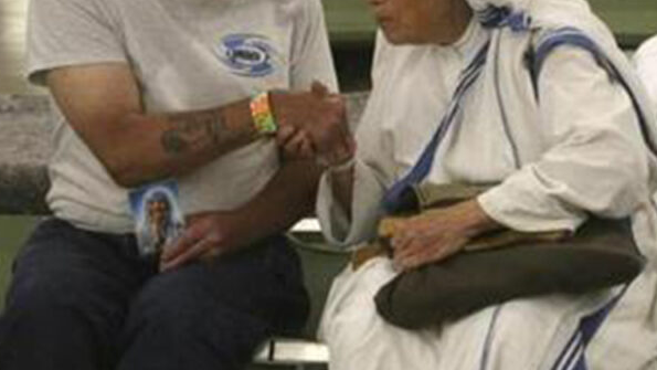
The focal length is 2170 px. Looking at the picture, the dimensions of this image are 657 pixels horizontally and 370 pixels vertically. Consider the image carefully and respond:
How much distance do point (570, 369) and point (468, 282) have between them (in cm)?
18

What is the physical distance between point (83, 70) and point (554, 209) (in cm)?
72

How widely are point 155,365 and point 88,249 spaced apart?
31cm

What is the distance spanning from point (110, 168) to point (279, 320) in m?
0.34

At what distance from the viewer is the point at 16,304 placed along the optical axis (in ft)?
9.93

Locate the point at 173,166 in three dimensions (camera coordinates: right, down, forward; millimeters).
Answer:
(-221, -27, 3104)

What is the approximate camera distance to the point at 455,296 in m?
2.89

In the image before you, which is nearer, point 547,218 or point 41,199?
point 547,218

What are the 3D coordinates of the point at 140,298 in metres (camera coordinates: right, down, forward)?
(-0.26, 0.16, 3.06)

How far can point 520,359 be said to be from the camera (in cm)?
285

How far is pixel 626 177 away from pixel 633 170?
0.05 ft

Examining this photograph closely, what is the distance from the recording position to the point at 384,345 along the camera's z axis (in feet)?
9.64

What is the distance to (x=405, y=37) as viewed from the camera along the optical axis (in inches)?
120

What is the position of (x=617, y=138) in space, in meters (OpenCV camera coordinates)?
(0.39, -0.06, 2.90)

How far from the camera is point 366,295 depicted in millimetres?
3024

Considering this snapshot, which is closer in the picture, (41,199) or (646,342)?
(646,342)

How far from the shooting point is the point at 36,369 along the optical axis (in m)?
2.98

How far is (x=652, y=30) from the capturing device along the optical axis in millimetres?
5322

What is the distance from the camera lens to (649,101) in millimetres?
3061

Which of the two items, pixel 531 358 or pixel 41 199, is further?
pixel 41 199

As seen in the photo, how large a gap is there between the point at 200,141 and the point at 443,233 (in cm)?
39
